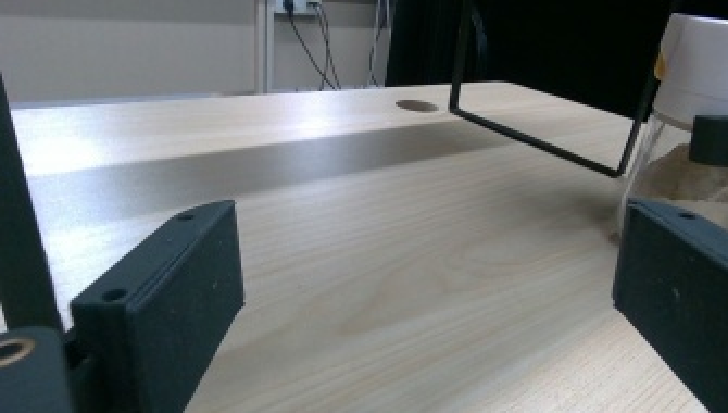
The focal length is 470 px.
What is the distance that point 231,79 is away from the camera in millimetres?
1594

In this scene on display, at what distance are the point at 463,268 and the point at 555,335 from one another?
0.054m

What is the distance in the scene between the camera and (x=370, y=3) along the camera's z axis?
1.777 metres

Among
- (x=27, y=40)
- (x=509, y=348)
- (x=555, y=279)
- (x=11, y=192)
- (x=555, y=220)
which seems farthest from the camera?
(x=27, y=40)

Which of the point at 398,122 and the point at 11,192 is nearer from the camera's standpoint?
the point at 11,192

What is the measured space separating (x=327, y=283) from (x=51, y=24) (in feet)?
4.659

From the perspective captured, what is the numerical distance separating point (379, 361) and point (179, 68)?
152.0 cm

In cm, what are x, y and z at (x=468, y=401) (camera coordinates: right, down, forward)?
(3.4, 6.3, 15.4)

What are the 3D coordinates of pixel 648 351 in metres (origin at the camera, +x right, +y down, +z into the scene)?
(0.111, 0.056, 0.178)

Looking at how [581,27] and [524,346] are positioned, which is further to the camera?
[581,27]

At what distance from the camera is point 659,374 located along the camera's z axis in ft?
0.548

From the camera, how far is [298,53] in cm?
169.8

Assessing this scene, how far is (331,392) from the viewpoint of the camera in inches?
6.07

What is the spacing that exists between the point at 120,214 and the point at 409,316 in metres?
0.158

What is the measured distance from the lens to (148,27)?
54.65 inches

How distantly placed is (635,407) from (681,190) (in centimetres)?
10.9

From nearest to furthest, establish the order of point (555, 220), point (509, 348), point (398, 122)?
point (509, 348) < point (555, 220) < point (398, 122)

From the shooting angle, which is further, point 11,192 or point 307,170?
point 307,170

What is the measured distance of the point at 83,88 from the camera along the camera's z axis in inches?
53.72

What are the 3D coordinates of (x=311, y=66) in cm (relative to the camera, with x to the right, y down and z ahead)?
(-19.1, -52.1, 175.1)

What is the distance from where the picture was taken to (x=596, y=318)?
0.197m

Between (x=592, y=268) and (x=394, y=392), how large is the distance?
0.438ft

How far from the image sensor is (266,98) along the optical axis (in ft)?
1.548
